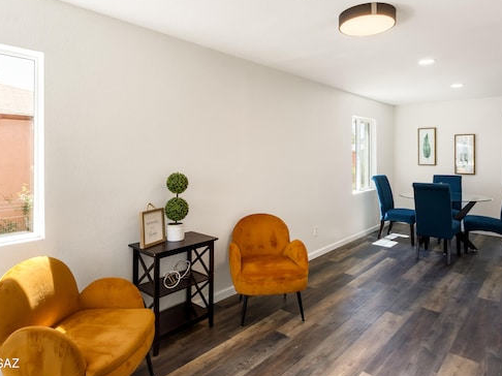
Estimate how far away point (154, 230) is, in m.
2.514
